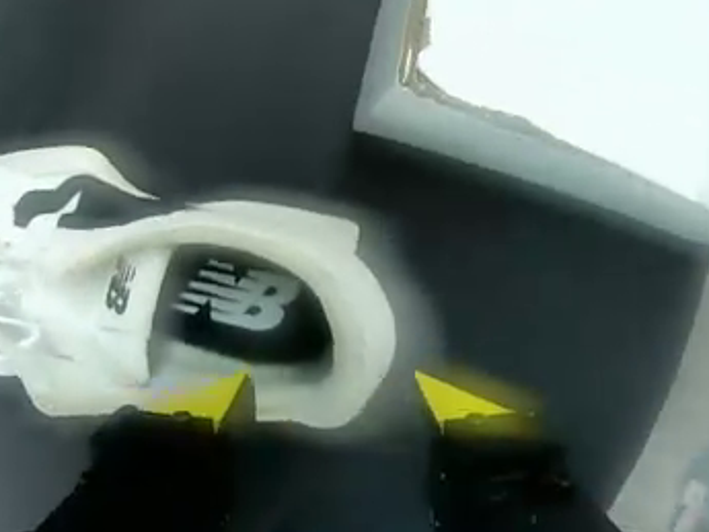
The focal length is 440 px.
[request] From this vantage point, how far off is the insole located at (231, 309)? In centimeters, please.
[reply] 19.8
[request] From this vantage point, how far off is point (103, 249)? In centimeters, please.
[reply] 13.2
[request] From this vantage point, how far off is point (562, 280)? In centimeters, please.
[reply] 26.5
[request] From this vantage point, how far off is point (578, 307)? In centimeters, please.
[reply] 27.1
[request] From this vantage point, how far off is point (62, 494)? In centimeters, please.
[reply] 24.1
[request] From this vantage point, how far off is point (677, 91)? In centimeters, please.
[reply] 15.8
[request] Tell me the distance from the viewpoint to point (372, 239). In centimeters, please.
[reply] 24.2
